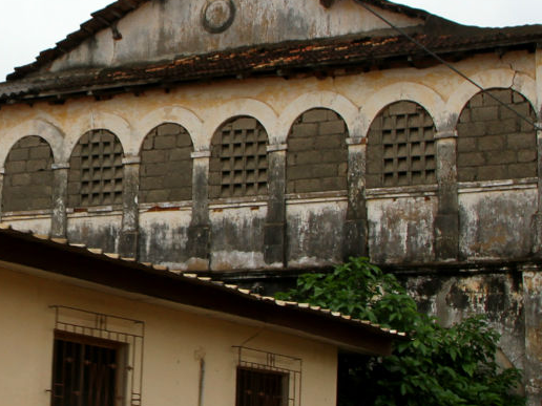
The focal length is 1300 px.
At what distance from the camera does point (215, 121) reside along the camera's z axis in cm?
2129

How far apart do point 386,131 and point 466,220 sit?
1962 mm

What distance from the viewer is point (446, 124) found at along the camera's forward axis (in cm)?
1954

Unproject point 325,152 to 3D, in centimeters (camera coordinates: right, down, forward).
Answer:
(85, -79, 2043)

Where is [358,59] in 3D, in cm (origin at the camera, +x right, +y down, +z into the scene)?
(134, -218, 1988)

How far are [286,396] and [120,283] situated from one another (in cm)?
379

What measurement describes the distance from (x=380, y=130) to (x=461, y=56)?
5.51ft

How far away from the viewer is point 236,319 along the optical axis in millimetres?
14345

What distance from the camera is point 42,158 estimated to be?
2259cm

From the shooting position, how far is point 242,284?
20428 mm

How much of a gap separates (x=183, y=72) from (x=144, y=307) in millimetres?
8608

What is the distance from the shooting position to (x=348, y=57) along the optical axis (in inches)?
792

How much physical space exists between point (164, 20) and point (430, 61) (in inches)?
224

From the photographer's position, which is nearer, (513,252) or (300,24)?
(513,252)

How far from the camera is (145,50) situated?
23467 mm

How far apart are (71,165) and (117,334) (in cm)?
968

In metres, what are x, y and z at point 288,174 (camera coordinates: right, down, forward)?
(0.28, -0.45, 20.64)

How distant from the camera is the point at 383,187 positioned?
19.8 metres

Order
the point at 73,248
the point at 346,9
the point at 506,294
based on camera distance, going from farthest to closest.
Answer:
the point at 346,9 → the point at 506,294 → the point at 73,248

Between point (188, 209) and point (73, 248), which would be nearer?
point (73, 248)

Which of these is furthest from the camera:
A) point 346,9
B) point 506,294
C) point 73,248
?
point 346,9

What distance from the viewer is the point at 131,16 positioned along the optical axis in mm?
23692

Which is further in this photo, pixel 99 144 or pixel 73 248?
pixel 99 144
